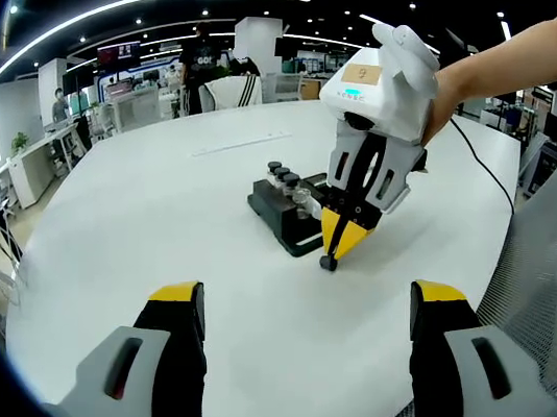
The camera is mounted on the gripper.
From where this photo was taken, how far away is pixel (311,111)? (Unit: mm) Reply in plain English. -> Somewhere near 966mm.
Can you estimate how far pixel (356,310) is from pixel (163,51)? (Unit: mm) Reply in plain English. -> They're about 6268mm apart.
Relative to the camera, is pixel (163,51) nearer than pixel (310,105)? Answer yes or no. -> No
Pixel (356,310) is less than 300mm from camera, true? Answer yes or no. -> Yes
